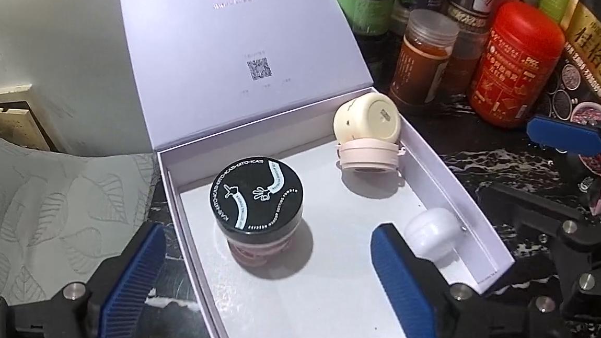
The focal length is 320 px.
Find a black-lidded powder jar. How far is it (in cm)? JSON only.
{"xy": [257, 210], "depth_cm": 21.9}
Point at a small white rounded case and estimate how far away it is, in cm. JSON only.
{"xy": [431, 232], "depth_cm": 21.9}
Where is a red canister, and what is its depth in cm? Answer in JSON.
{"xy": [515, 63], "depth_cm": 29.3}
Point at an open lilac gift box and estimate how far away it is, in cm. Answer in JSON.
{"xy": [463, 199], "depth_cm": 23.5}
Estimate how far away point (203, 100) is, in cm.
28.2
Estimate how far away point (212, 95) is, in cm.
28.4
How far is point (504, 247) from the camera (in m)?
0.194
